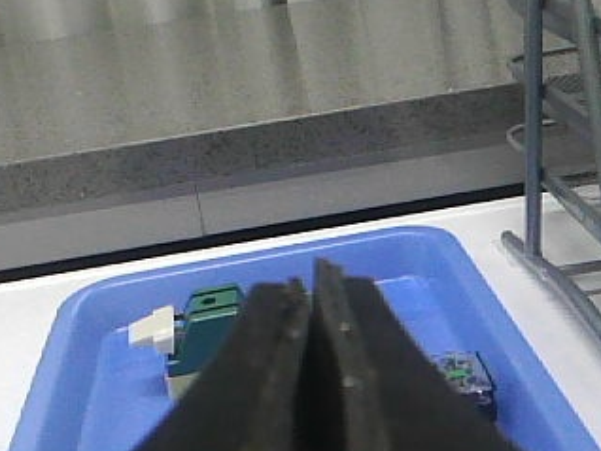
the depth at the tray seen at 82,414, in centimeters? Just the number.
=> 53.1
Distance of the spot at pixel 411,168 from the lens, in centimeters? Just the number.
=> 73.1
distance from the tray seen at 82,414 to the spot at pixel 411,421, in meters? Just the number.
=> 0.477
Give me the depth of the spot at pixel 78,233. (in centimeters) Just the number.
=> 73.2
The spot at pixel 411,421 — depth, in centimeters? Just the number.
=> 8.1
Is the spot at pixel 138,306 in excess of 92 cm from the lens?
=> Nope
